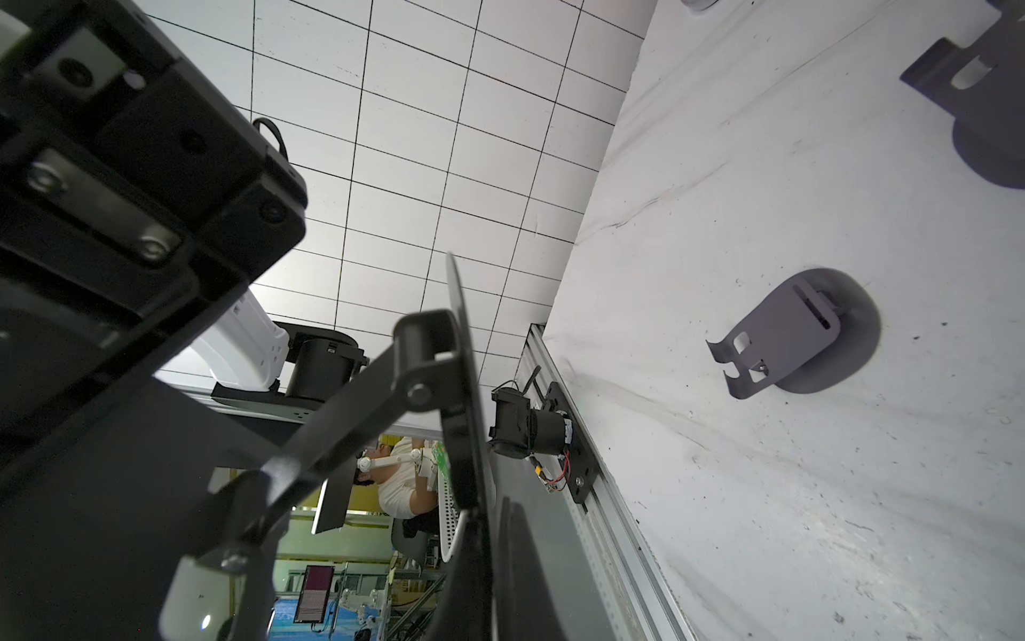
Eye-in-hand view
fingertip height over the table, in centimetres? 24.9
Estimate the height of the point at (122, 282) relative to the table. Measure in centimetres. 34.9
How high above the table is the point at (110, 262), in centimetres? 35.2
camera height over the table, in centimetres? 28.2
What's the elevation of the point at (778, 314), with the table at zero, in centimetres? 1.8
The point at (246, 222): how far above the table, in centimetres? 33.2
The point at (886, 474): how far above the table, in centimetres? 0.0
